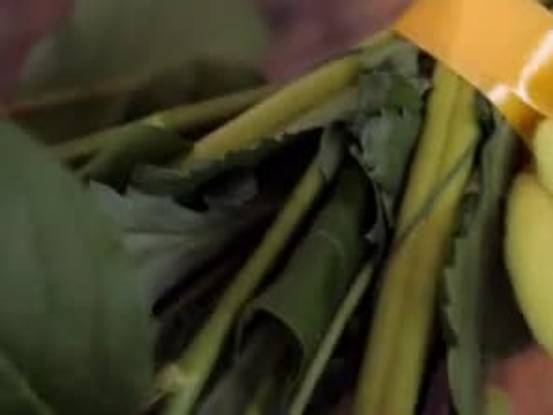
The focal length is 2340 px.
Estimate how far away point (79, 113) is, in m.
0.56
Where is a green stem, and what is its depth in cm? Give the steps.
Location: (165, 122)
Opposite edges: (55, 154), (273, 90)
Apparent span = √((273 - 55)² + (154 - 90)²) = 227 px
Real span ≈ 4.8 cm
Depth = focal length × real span / apparent span = 2340 × 4.8 / 227 = 49.5 cm
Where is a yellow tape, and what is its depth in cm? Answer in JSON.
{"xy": [518, 53], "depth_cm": 48.5}
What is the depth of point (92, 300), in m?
0.42
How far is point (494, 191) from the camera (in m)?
0.49
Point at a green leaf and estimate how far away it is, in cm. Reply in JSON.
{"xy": [139, 42], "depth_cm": 61.4}
